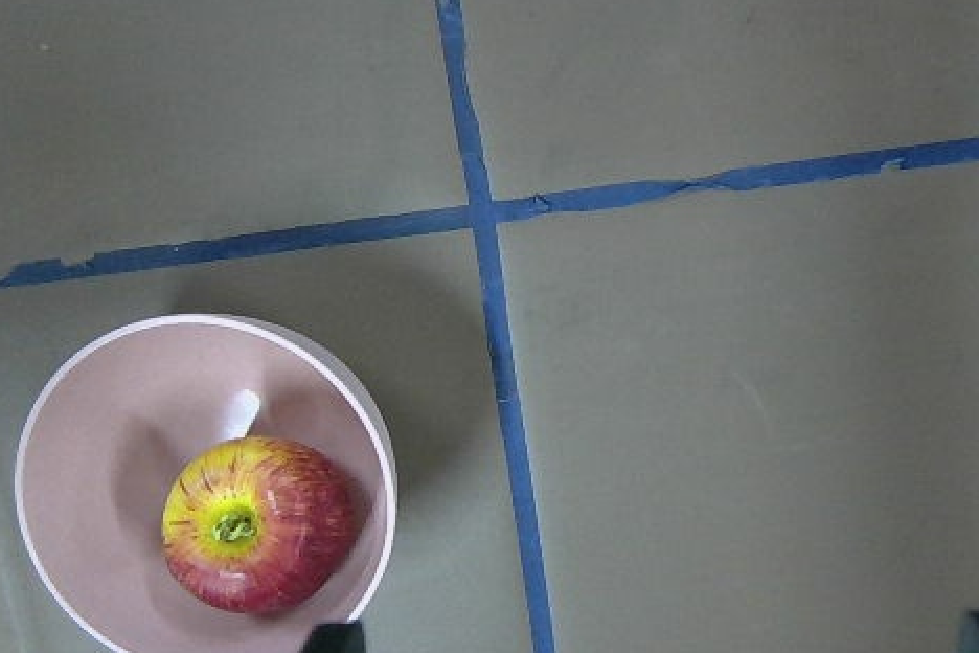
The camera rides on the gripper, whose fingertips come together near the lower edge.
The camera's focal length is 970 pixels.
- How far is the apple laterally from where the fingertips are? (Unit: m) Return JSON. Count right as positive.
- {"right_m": -0.140}
